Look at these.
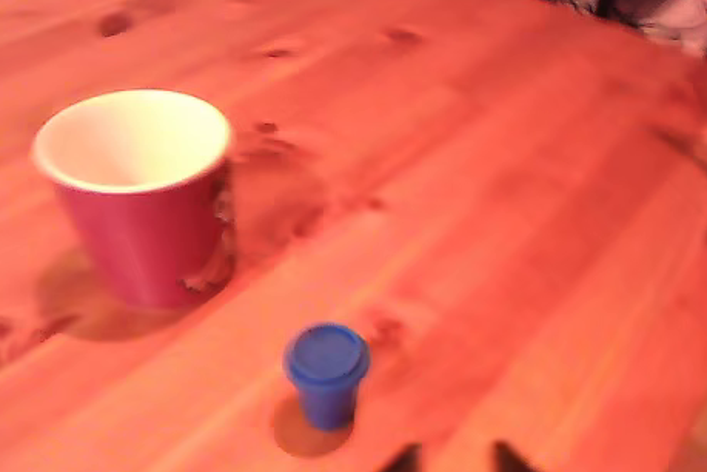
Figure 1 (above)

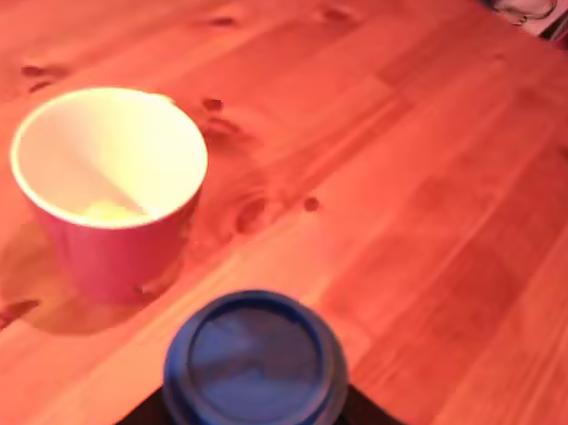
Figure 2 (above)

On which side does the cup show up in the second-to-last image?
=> left
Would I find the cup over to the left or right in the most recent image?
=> left
